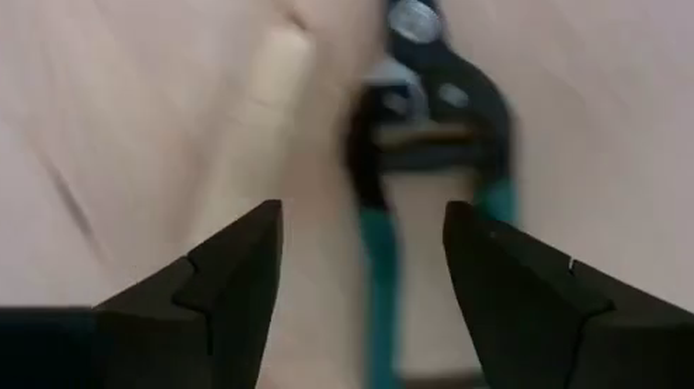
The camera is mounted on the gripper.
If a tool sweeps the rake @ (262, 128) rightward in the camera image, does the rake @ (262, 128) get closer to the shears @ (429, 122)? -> Yes
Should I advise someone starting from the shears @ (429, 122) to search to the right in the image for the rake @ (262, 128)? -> No
